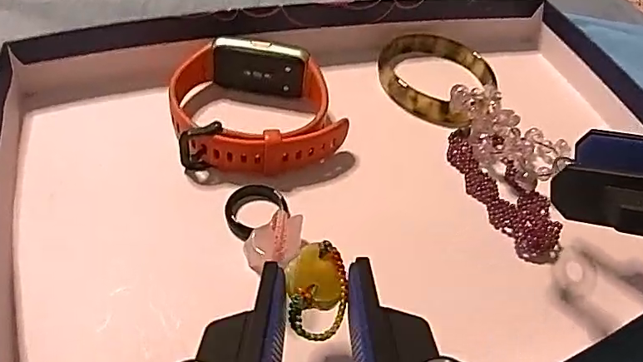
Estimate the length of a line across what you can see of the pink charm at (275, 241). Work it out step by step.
Real span ≈ 2.3 cm
Opposite edges: (249, 264), (302, 219)
Apparent span = √((302 - 249)² + (264 - 219)²) = 70 px
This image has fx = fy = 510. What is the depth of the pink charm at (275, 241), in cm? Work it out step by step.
Distance from the camera = focal length × real span / apparent span = 510 × 2.3 / 70 = 16.8 cm
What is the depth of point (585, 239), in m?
0.191
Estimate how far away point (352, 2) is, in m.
0.243
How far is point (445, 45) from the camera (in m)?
0.268
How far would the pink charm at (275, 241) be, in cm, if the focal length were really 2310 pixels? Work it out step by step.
Distance from the camera = focal length × real span / apparent span = 2310 × 2.3 / 70 = 75.9 cm
